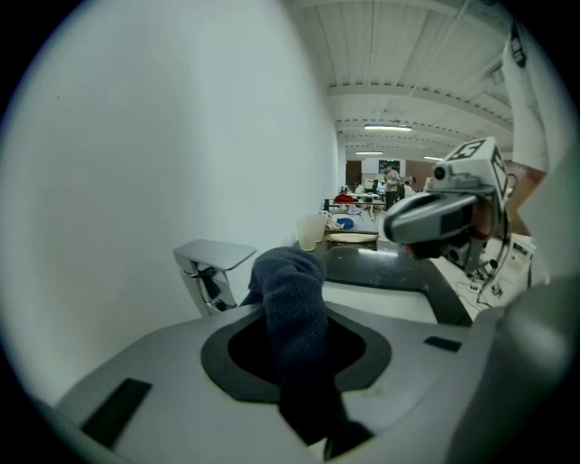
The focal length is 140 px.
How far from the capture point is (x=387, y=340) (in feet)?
0.14

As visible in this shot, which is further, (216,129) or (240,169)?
(240,169)

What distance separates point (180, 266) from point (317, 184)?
1092mm

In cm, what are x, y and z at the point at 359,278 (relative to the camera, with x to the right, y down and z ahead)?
(17.5, 11.6, 32.2)

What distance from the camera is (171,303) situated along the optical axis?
151 mm

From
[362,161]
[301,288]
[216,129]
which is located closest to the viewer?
[301,288]

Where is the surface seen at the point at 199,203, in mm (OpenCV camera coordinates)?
(-152, -50, 198)

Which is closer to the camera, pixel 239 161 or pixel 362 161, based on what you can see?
pixel 239 161

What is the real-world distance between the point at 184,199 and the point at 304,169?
0.66 metres

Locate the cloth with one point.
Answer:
(292, 304)

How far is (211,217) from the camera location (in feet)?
0.73

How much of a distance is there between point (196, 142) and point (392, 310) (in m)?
0.49

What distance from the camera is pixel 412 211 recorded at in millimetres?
99

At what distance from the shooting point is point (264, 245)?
1.290 feet

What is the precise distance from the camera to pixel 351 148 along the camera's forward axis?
4.08 metres

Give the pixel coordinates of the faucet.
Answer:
(210, 271)

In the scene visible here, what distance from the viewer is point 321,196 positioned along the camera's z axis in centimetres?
125.1

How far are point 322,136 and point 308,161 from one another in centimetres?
76.6

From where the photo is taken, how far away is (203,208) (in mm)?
205
